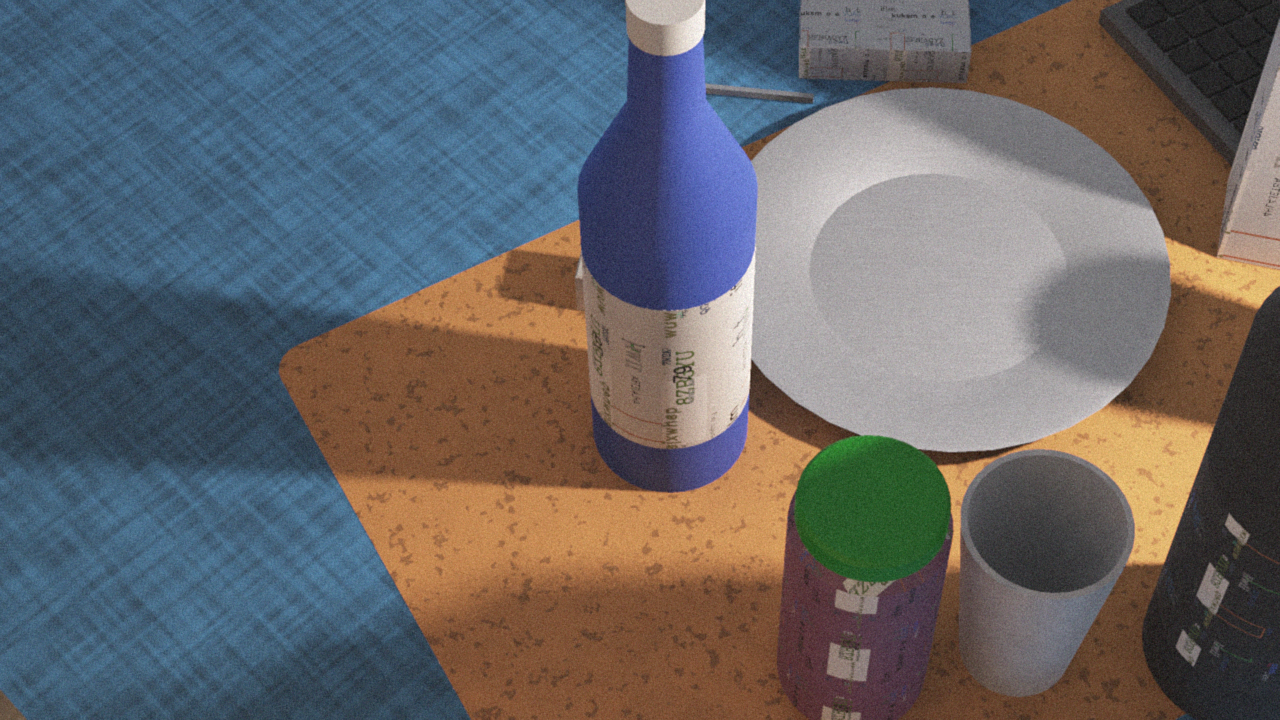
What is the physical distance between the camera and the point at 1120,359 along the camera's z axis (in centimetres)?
107.5

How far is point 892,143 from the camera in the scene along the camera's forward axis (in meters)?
1.161

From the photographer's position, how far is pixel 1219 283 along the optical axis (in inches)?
44.03

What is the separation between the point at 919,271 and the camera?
1121 mm

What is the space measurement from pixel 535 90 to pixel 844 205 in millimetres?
186

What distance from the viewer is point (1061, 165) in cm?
114.8

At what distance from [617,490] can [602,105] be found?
0.245m

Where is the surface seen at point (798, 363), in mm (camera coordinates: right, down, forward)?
(78, 2, 1079)

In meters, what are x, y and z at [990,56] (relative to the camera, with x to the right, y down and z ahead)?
(0.193, -0.167, 1.209)

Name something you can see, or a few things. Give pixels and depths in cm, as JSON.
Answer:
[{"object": "cup", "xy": [1041, 548], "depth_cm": 98.0}, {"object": "bottle", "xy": [668, 265], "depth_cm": 90.4}]

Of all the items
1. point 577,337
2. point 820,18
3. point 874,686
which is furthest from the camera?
point 820,18

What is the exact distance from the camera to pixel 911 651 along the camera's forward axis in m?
0.924

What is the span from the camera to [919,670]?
0.953 meters

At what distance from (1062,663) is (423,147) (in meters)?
0.446

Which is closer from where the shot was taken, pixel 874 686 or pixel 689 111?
pixel 689 111

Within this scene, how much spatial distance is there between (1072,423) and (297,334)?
38.8cm

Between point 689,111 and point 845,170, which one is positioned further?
point 845,170

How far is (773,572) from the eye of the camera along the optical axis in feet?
3.374
